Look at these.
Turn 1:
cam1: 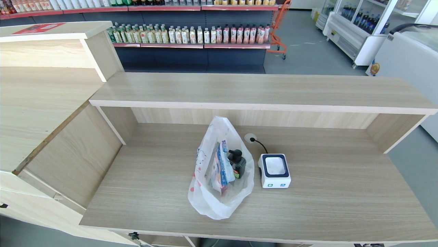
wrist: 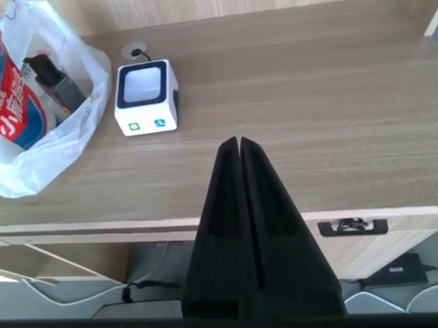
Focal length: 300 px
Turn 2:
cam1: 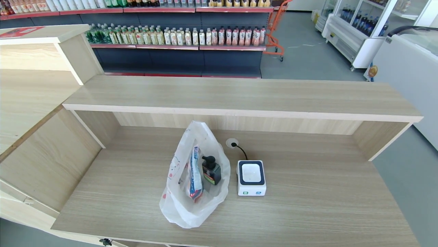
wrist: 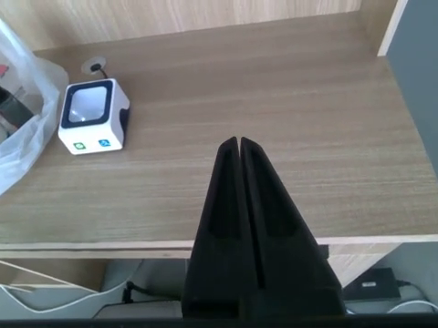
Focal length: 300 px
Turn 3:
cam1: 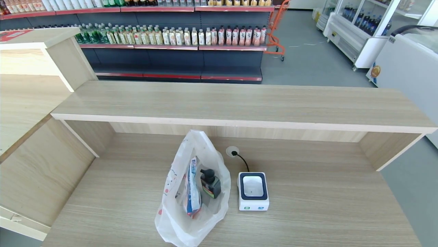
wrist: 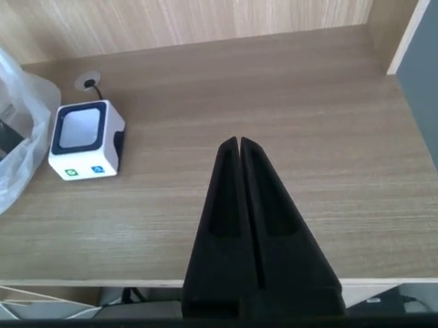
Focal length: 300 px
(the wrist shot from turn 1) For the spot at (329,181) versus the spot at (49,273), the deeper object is the spot at (49,273).
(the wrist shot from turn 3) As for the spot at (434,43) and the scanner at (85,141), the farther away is the spot at (434,43).
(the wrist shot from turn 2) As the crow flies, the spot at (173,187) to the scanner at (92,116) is 18.0 cm.
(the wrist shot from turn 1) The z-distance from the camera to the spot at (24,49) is 54.2 cm.
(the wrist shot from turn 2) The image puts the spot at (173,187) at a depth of 44.7 cm.
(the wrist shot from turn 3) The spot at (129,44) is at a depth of 61.7 cm.
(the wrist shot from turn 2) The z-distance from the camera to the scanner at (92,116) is 47.8 cm.
